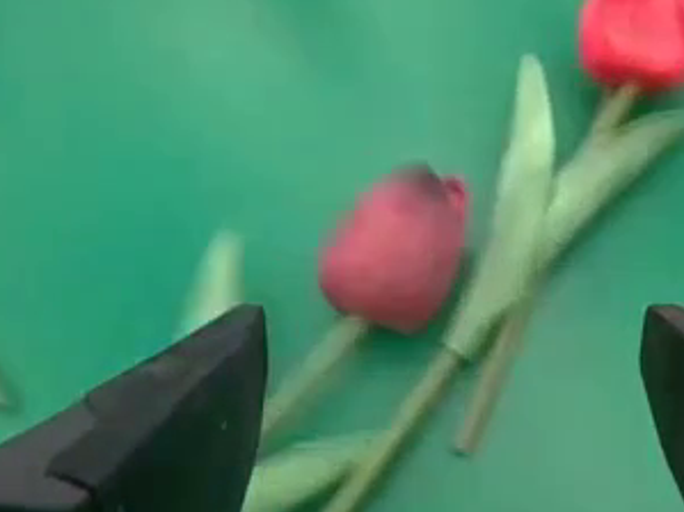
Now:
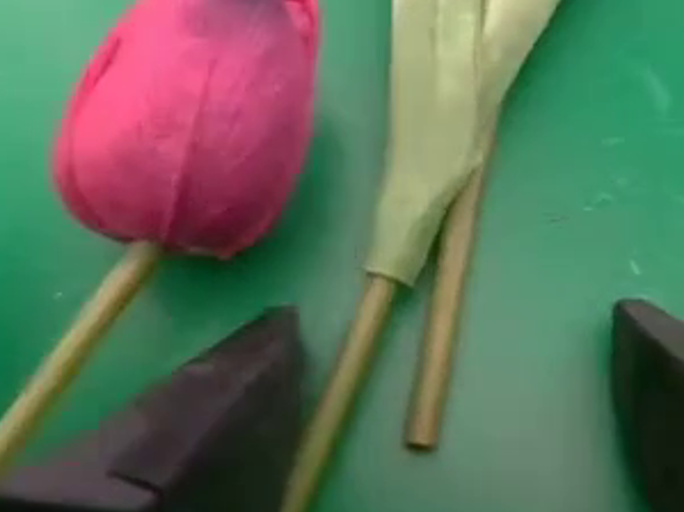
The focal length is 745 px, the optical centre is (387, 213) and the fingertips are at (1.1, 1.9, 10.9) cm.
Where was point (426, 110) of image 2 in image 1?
[498, 265]
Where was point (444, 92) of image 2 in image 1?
[512, 254]
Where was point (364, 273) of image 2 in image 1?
[446, 347]
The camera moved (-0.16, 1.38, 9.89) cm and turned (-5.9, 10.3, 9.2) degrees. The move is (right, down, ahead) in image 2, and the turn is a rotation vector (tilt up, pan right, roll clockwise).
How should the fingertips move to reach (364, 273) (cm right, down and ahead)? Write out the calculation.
Same point in image 1: (446, 347)
Lens distortion: too large to triangulate
Depth by eye ~ 10.9 cm
Right of the camera = (x - centre x) * depth / focal length = (364 - 387) * 10.9 / 745 = -0.3 cm
Down from the camera = (y - centre y) * depth / focal length = (273 - 213) * 10.9 / 745 = 0.9 cm
From the fingertips = (right, down, depth) - fingertips = (-0.3, 0.9, 10.9) - (1.1, 1.9, 10.9) = (-1.4, -1.0, 0.0) cm
Is that point where the fingertips would close? yes
